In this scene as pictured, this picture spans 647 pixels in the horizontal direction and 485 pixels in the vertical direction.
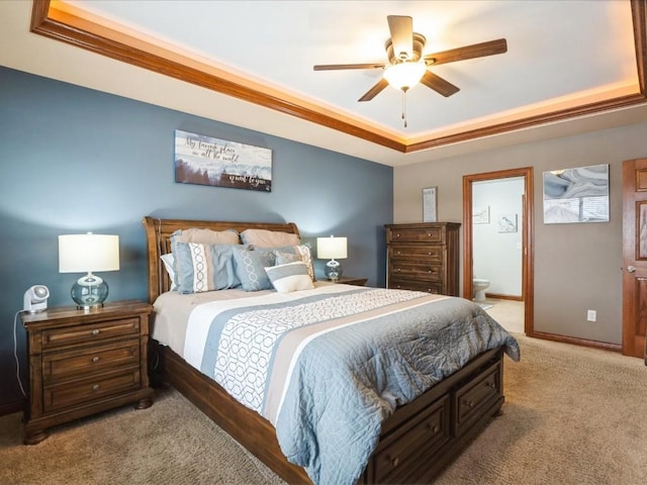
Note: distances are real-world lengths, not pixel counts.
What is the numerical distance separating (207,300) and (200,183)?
4.52ft

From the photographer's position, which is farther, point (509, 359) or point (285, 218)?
point (285, 218)

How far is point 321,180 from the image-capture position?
4.37 metres

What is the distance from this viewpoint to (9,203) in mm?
2309

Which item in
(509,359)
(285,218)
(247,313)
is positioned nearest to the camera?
(247,313)

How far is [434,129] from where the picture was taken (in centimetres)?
426

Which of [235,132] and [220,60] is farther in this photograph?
[235,132]

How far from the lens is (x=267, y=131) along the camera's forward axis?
3.71 m

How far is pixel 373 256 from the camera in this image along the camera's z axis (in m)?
5.12

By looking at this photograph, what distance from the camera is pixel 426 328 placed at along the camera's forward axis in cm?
181

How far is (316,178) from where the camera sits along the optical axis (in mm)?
4309

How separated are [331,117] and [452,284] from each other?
8.84ft

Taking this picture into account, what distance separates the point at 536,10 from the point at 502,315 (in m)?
4.36

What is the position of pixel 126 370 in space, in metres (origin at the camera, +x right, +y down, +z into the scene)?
(-1.34, 0.87, 2.30)

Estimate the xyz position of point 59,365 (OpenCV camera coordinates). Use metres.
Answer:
(-1.60, 0.75, 2.04)

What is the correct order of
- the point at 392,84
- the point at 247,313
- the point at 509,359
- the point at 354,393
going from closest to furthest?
1. the point at 354,393
2. the point at 247,313
3. the point at 392,84
4. the point at 509,359

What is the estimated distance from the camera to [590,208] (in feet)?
12.1

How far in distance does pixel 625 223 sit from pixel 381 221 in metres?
2.84

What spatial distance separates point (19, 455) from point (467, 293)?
15.3ft

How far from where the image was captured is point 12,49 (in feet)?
6.84

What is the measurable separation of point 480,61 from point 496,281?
17.2 feet

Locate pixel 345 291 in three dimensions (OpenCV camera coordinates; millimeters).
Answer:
(181, 407, 2799)

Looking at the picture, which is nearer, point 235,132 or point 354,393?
point 354,393
